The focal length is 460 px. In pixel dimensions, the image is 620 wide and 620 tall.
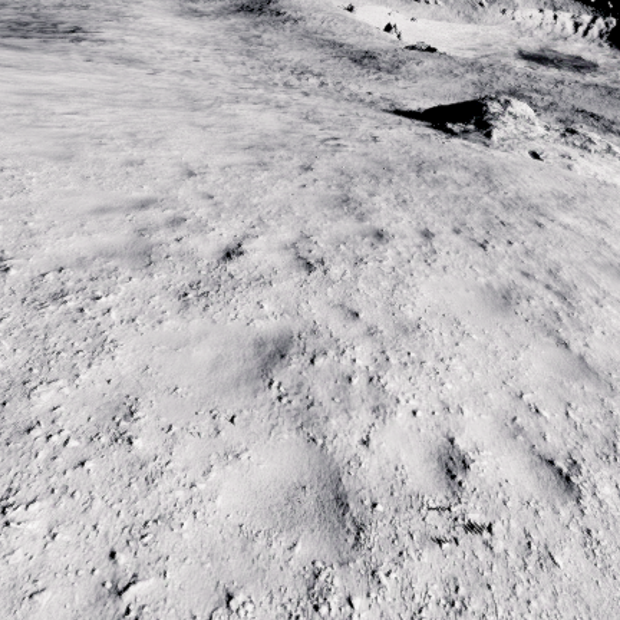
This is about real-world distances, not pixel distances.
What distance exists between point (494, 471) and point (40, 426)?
3671 millimetres

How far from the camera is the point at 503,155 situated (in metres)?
21.5

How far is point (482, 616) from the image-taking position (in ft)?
9.38

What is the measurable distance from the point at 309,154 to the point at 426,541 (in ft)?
38.3

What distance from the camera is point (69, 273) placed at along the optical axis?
17.2ft

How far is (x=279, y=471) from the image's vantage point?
3.46 metres

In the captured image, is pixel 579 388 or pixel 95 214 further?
pixel 95 214

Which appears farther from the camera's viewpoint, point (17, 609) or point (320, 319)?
point (320, 319)

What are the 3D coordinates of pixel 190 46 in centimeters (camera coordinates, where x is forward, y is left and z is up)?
(5253, 1319, 2904)

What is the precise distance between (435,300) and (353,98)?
35787mm

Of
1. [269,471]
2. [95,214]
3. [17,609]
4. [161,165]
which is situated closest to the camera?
[17,609]

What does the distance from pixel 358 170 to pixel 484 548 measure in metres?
10.9

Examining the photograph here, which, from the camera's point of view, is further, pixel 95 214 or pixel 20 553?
pixel 95 214

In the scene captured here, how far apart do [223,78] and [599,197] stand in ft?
82.4

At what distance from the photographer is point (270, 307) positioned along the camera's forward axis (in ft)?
17.8

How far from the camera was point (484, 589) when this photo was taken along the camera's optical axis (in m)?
3.02

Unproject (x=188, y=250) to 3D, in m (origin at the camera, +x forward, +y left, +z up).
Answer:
(6.33, 1.64, 0.80)

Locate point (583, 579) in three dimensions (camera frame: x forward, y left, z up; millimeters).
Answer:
(3243, -2012, -1980)

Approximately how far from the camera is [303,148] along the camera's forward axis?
45.0 ft

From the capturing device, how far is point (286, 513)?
10.4 ft

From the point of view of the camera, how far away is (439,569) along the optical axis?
3.07m

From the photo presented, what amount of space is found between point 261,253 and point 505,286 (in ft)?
13.0

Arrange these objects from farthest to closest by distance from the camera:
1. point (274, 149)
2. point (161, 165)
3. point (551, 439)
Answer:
1. point (274, 149)
2. point (161, 165)
3. point (551, 439)
